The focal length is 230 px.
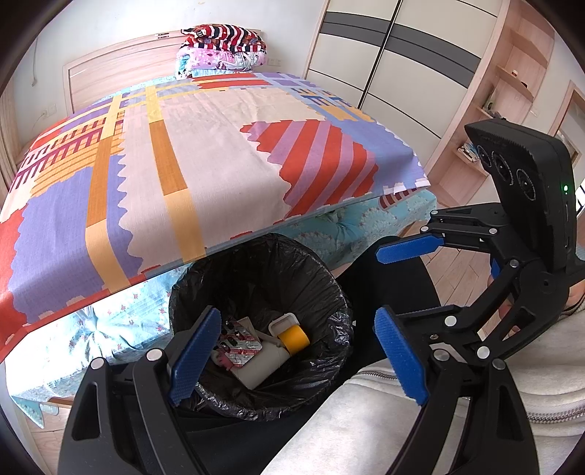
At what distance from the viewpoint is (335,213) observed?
2.072 ft

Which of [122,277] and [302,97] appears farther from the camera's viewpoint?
[302,97]

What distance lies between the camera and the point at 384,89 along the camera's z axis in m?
1.441

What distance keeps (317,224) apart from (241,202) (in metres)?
0.377

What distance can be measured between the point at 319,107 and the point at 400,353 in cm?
47.3

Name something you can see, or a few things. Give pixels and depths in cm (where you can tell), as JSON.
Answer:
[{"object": "red-and-silver pill blister", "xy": [240, 345], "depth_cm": 35.0}, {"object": "wardrobe", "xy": [395, 66]}, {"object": "patchwork cover", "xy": [205, 154], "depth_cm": 23.2}, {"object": "yellow cap", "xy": [293, 338], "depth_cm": 36.3}, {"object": "black liner", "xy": [329, 292], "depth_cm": 32.0}]

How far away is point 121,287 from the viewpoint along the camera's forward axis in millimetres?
170

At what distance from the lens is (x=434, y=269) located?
1272 mm

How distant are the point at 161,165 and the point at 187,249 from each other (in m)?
0.105

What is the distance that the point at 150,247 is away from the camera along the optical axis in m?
0.174

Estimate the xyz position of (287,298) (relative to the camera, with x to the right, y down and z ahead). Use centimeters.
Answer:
(-2.0, 8.4, 38.3)

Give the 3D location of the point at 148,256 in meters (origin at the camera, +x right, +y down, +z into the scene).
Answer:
(-0.141, 0.006, 0.178)

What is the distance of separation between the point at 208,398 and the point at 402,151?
1.655 feet

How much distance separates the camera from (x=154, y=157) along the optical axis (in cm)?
21.1

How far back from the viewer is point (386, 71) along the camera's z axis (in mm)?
1326

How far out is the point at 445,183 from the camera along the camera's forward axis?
1743mm

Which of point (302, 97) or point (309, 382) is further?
point (302, 97)

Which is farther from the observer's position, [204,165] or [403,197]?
[403,197]
